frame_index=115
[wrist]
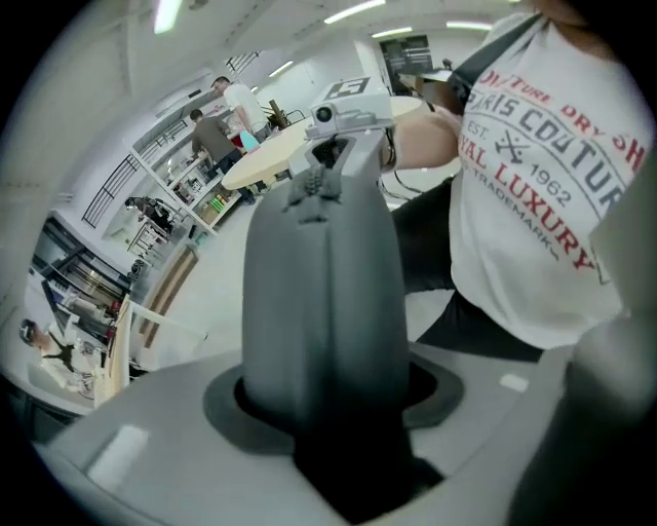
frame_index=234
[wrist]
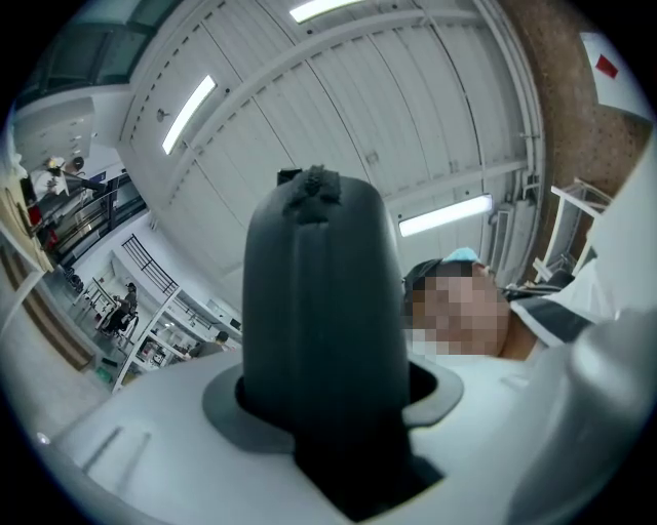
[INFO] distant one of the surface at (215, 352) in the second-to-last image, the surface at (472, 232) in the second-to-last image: The surface at (215, 352) in the second-to-last image.
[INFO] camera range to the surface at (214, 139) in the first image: 55.6 inches.
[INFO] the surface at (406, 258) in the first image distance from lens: 14.1 inches.
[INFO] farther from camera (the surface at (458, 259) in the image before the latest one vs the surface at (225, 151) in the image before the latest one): The surface at (225, 151) in the image before the latest one.
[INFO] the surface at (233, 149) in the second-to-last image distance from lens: 64.7 inches.
